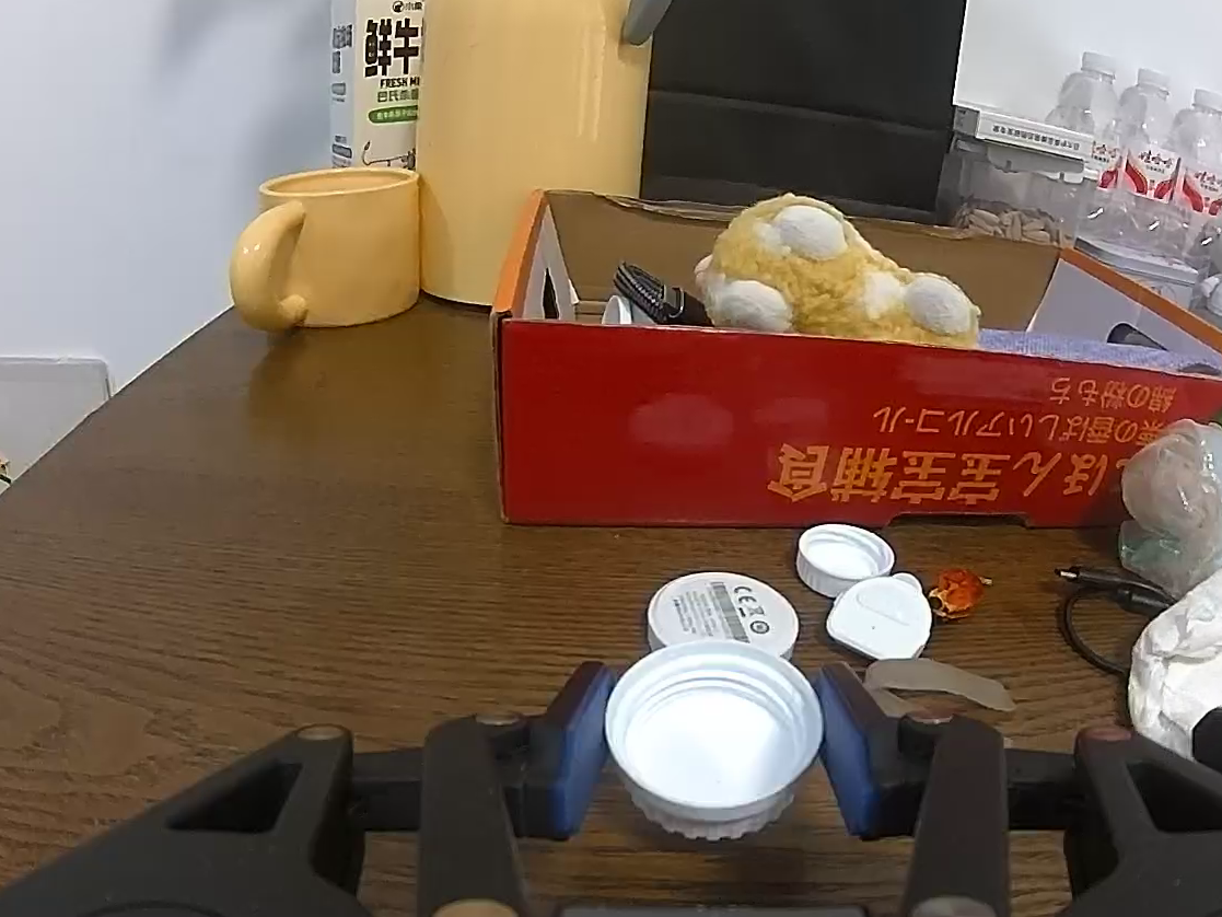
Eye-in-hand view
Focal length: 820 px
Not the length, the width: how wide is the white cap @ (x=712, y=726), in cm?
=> Best guess: 3.7 cm.
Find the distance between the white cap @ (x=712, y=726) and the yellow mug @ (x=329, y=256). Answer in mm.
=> Best guess: 364 mm.
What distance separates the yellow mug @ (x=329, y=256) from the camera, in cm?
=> Its depth is about 39.2 cm.
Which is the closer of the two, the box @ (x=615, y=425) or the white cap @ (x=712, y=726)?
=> The white cap is closer to the camera.
